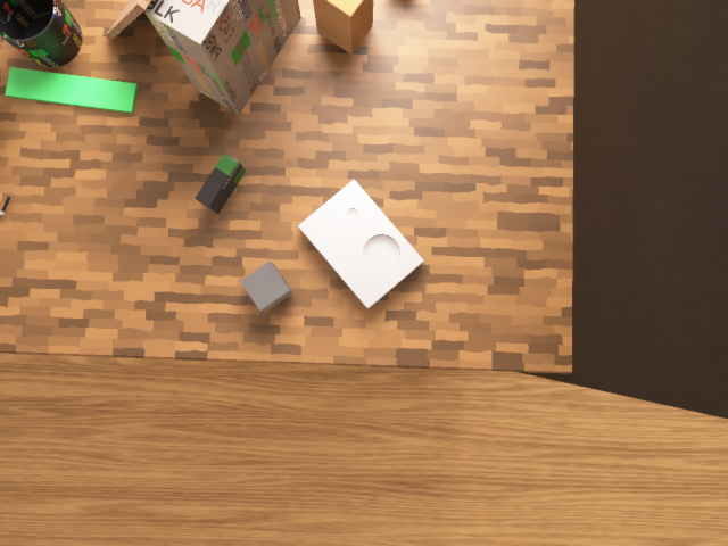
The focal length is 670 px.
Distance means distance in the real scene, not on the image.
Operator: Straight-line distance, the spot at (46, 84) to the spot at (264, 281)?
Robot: 303 mm
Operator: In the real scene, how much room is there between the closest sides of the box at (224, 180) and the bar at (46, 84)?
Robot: 113 mm
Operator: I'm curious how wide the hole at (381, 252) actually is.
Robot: 36 mm
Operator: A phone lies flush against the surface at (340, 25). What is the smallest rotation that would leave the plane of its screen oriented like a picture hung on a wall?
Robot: 0°
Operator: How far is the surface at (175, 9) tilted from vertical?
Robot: 90°
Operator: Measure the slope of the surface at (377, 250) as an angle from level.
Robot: 0°
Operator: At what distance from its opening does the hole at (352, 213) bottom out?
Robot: 3 mm
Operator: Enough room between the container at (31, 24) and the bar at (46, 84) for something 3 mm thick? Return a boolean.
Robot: True
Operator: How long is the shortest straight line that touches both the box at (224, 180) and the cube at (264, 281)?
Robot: 73 mm
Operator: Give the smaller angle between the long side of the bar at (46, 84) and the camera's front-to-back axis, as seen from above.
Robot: 84°
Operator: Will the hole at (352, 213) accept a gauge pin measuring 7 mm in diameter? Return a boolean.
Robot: True
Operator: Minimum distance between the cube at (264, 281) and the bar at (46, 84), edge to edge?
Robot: 208 mm
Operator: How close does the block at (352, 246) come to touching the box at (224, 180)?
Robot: 76 mm
